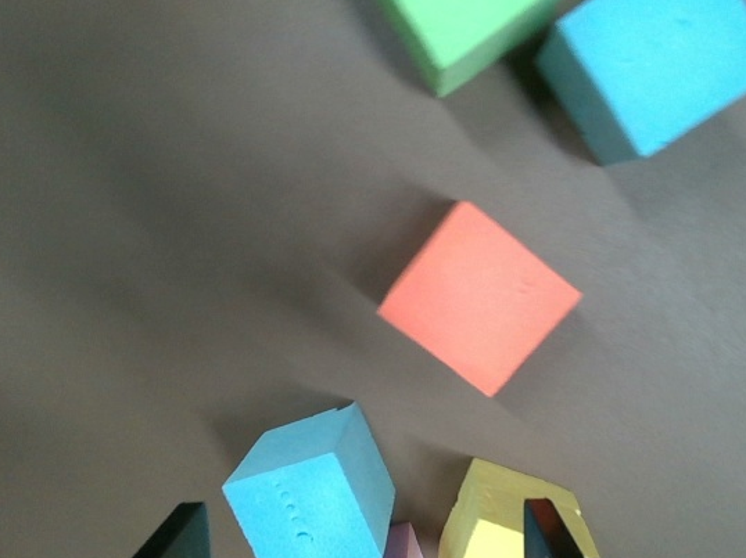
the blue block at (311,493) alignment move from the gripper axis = left by 3.0 cm and down by 3.0 cm
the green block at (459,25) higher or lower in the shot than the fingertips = higher
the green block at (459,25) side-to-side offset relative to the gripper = right by 3.3 cm
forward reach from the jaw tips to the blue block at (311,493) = 7.4 cm
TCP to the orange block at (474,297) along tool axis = 6.3 cm
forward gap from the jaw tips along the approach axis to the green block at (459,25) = 5.9 cm
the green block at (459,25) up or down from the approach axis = up
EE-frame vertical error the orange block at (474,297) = up by 5.9 cm
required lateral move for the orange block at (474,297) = right
